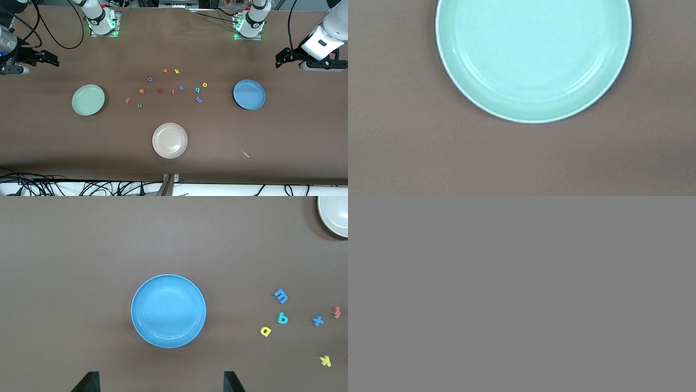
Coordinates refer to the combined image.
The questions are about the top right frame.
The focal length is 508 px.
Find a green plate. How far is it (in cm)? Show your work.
Location: (534, 26)
Opposite edges: (436, 26), (631, 26)
Span in the image = 631 − 436 = 195 px
Physical span ≈ 19.8 cm
Depth = focal length × physical span ÷ span in the image = 508 × 19.8 ÷ 195 = 51.6 cm
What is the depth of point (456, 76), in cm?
53.1
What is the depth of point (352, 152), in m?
0.581
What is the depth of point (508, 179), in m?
0.587
